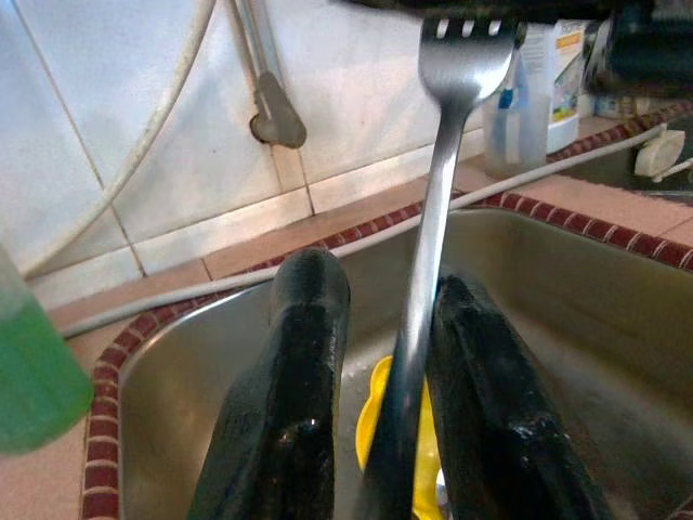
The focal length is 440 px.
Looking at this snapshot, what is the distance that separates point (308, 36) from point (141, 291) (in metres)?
0.293

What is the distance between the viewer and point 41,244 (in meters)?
0.379

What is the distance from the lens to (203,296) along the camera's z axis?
0.387 m

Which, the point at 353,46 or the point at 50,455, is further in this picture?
the point at 353,46

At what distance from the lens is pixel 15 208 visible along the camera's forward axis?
1.189 ft

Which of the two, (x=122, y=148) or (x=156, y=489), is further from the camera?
(x=122, y=148)

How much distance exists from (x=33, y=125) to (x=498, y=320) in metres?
0.411

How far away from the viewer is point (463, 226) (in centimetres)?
46.2

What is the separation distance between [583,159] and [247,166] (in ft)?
1.214

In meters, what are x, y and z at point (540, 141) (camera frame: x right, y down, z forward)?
(0.207, -0.128, 0.471)

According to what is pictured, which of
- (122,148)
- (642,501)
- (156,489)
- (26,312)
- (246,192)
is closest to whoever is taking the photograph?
(26,312)

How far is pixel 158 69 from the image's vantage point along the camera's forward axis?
37.7 cm

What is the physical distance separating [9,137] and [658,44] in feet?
1.398

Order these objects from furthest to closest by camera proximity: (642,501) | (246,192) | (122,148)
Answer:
(246,192)
(122,148)
(642,501)

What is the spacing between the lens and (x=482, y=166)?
0.530m

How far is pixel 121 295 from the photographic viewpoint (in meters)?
0.403

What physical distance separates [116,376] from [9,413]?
0.244ft

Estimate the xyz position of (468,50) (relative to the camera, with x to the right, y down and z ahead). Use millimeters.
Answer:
(30, -53, 111)

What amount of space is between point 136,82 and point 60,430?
0.278m

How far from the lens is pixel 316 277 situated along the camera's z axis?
0.291 feet

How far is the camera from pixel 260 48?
38.3 centimetres

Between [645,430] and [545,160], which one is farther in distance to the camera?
[545,160]

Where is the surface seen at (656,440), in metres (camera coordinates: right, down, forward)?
(0.249, 0.147, 0.351)
